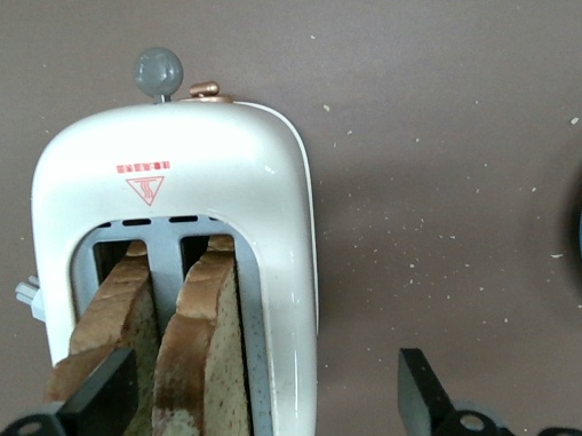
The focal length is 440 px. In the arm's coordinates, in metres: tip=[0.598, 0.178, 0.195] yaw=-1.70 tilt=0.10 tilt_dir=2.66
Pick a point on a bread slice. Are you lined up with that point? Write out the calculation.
Bread slice: pixel (202, 367)
Going straight down, the gripper lands at: (278, 308)
Gap right in the picture: about -0.021 m
Gap up in the picture: about 0.006 m (as if seen from straight overhead; perspective puts the point's pixel below the landing spot)
Picture right, in the arm's axes = (cos(yaw), sin(yaw)) = (cos(-1.70), sin(-1.70)) = (-0.129, -0.992)
Picture up, in the arm's axes = (-sin(yaw), cos(yaw)) = (0.992, -0.129)
Move = gap right * picture right + gap up * picture up = -0.021 * (-0.129, -0.992) + 0.006 * (0.992, -0.129) = (0.009, 0.020) m
New position = tip + move = (0.598, 0.178) + (0.009, 0.020) = (0.607, 0.198) m
Distance to move = sqrt(0.009^2 + 0.020^2) = 0.022 m
Lined up (within 0.02 m)? 0.022 >= 0.02, so no
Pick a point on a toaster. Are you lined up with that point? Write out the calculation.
Toaster: pixel (272, 173)
Going straight down, the gripper lands at: (278, 308)
Gap right in the picture: about -0.001 m
Gap up in the picture: about 0.062 m
Picture right, in the arm's axes = (cos(yaw), sin(yaw)) = (cos(-1.70), sin(-1.70)) = (-0.129, -0.992)
Picture up, in the arm's axes = (-sin(yaw), cos(yaw)) = (0.992, -0.129)
Move = gap right * picture right + gap up * picture up = -0.001 * (-0.129, -0.992) + 0.062 * (0.992, -0.129) = (0.062, -0.007) m
New position = tip + move = (0.598, 0.178) + (0.062, -0.007) = (0.660, 0.171) m
Distance to move = sqrt(0.062^2 + (-0.007)^2) = 0.062 m
Lined up (within 0.02 m)? 0.062 >= 0.02, so no
